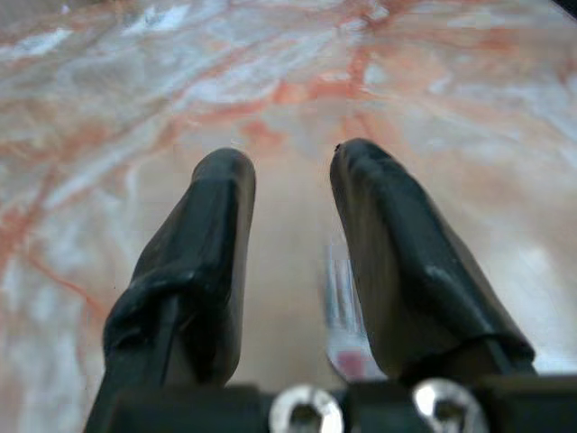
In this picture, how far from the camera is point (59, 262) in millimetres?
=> 199
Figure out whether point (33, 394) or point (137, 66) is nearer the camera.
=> point (33, 394)
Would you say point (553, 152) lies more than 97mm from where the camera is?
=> yes
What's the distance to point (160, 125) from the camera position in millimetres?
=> 295
